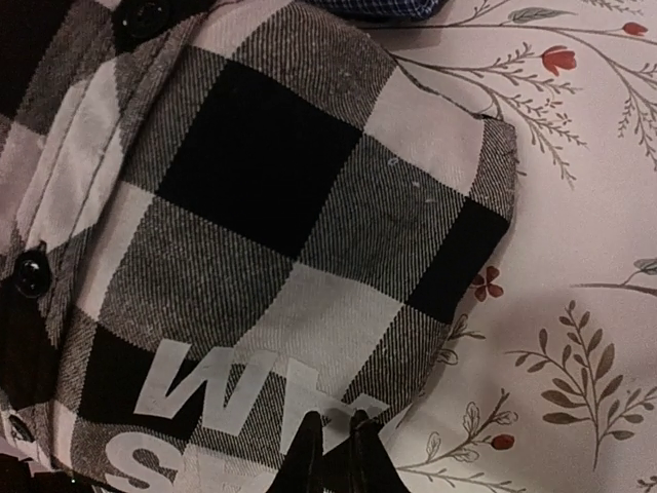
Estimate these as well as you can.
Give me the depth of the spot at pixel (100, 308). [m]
0.074 meters from the camera.

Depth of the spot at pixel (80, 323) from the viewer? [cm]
That's 7.3 centimeters.

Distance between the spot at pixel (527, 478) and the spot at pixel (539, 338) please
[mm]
Close to 49 millimeters.

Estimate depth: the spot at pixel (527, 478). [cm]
The spot at pixel (527, 478) sits about 8.7 centimeters away.

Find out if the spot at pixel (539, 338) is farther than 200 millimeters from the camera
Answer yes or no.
No

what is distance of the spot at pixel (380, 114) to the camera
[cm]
8.6 centimeters or so.

